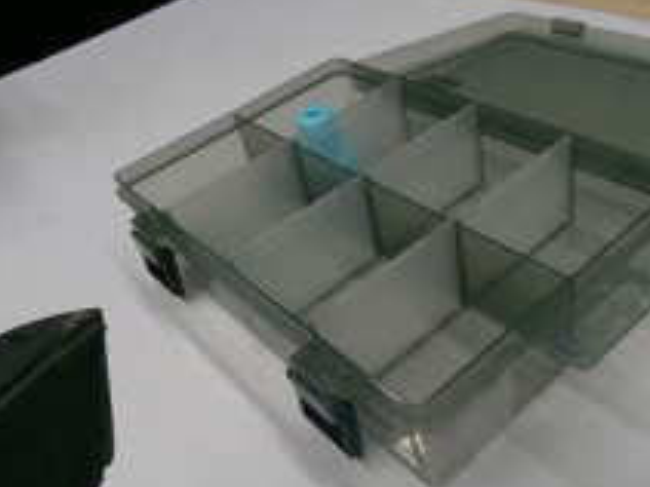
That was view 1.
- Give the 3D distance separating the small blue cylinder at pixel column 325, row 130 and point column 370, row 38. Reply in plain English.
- The small blue cylinder at pixel column 325, row 130 and point column 370, row 38 are 192 millimeters apart.
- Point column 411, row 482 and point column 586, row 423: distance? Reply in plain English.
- In the real scene, point column 411, row 482 and point column 586, row 423 are separated by 57 millimeters, point to point.
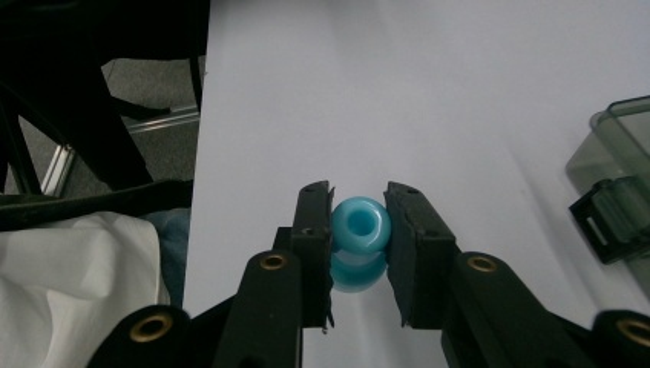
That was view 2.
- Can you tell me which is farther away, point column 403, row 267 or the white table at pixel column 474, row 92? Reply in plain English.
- Between point column 403, row 267 and the white table at pixel column 474, row 92, the more distant from the lens is the white table at pixel column 474, row 92.
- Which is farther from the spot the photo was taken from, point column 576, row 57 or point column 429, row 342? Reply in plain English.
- Depth comparison of point column 576, row 57 and point column 429, row 342: the farther is point column 576, row 57.
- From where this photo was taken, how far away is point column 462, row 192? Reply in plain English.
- The distance from the camera to point column 462, row 192 is 168 millimeters.
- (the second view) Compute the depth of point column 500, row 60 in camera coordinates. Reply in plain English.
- Measured from the camera, point column 500, row 60 is 214 millimeters away.
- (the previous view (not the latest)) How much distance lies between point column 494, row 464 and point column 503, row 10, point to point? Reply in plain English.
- The distance separating point column 494, row 464 and point column 503, row 10 is roughly 350 millimeters.
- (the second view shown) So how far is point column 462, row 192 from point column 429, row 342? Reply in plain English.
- The distance from point column 462, row 192 to point column 429, row 342 is 74 millimeters.
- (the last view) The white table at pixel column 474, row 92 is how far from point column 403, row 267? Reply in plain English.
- The distance separating point column 403, row 267 and the white table at pixel column 474, row 92 is roughly 159 millimeters.
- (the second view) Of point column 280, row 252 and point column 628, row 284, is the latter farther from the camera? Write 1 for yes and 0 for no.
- 1
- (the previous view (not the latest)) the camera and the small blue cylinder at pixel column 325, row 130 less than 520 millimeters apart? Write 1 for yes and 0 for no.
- 1
